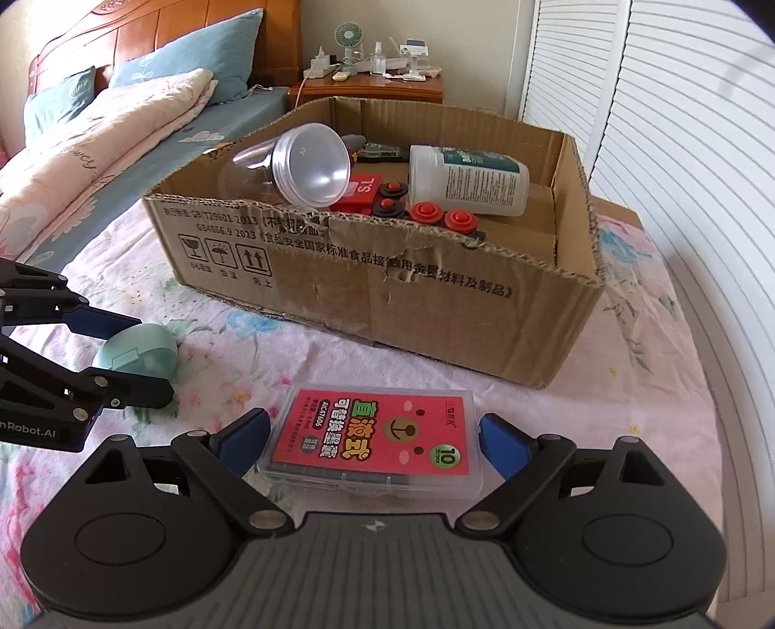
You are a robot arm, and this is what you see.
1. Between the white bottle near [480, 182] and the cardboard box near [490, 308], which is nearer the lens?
the cardboard box
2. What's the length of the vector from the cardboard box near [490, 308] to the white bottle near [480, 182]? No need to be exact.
roughly 5 inches
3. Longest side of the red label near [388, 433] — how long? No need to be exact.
roughly 3 inches
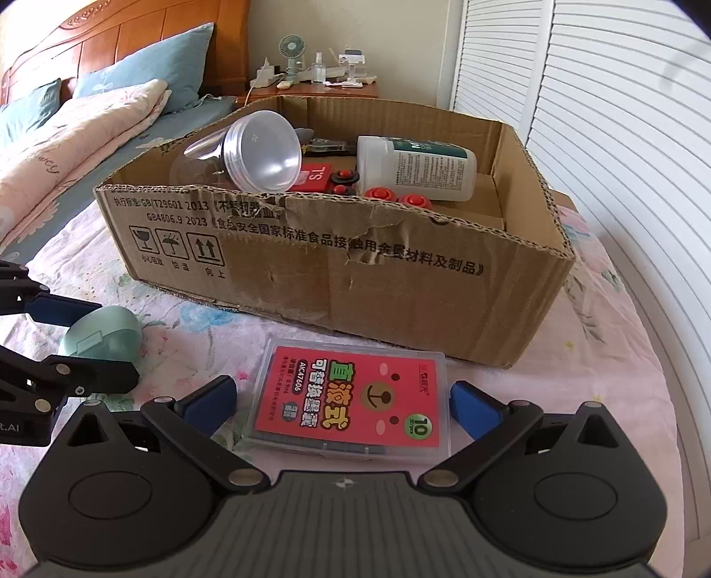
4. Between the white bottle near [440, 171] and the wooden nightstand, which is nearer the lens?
the white bottle
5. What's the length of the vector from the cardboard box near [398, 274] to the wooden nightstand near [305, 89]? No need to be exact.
roughly 43 inches
